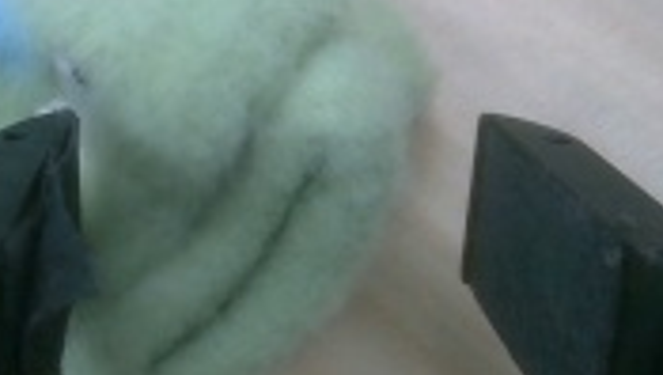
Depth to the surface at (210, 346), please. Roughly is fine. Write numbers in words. Fourteen centimetres.
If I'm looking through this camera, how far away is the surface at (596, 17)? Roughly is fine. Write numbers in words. Fourteen centimetres.
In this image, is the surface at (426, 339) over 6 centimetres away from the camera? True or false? True.
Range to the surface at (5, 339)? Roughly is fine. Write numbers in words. Seven centimetres.
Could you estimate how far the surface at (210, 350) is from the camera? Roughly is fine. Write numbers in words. Fourteen centimetres.
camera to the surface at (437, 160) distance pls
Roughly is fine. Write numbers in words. Fourteen centimetres.
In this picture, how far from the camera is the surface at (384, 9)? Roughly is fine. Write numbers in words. Fifteen centimetres.
